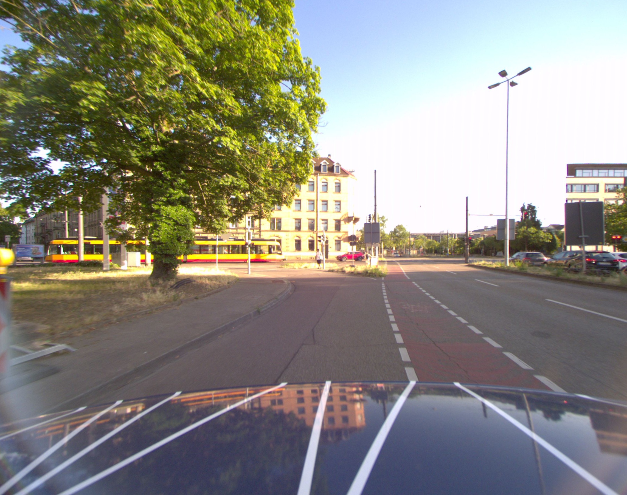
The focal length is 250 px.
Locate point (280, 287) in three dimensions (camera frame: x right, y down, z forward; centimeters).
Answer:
(-151, 188, 1176)

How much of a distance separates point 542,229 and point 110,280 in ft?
290

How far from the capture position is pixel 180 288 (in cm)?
889

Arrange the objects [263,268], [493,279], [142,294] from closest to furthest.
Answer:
[142,294] → [493,279] → [263,268]

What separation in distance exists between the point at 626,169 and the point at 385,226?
59.2 metres

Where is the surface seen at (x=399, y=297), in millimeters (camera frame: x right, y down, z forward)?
(3198, 1844, 8896)

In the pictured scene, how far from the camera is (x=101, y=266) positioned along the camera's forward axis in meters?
20.4

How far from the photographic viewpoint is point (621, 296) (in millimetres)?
7712

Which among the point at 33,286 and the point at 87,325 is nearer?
the point at 87,325

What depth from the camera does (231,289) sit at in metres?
10.8

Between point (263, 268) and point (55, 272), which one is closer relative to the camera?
point (55, 272)

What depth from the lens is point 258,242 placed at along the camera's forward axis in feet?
115

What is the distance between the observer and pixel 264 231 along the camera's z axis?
42835mm

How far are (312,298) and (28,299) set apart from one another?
806 cm

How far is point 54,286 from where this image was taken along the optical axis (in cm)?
1032

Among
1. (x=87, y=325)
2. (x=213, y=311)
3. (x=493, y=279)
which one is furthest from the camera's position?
(x=493, y=279)

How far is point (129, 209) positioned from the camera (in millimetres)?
13998

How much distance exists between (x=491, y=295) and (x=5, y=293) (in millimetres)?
16332

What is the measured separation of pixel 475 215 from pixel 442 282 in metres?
21.0

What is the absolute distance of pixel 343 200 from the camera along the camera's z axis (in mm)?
44753

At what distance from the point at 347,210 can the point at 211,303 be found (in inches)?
1536

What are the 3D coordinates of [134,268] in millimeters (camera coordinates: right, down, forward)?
(-13637, 1649, 20145)

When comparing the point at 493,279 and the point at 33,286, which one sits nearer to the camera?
the point at 33,286
